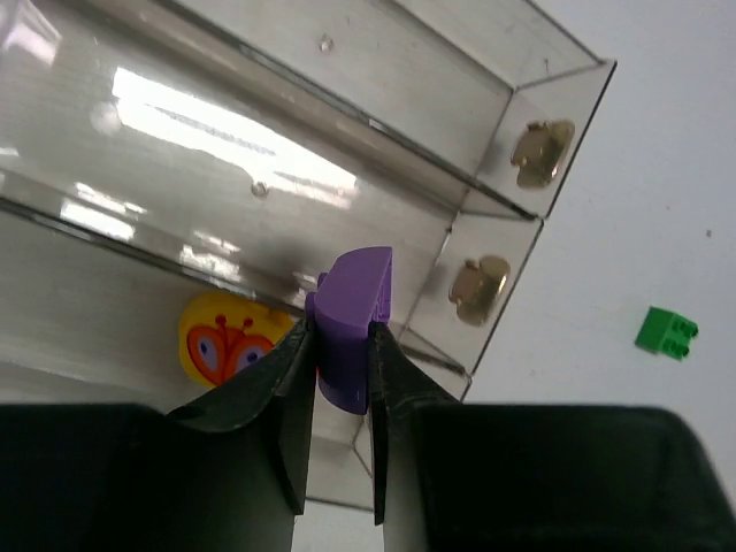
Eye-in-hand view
Should I tell a person facing the camera to turn to their right from the purple lego at 351,298 to find the green lego at 665,332?
no
If you traced a finger across the picture starting from its left side, would it hit the green lego at 665,332 after the purple lego at 351,298?
yes
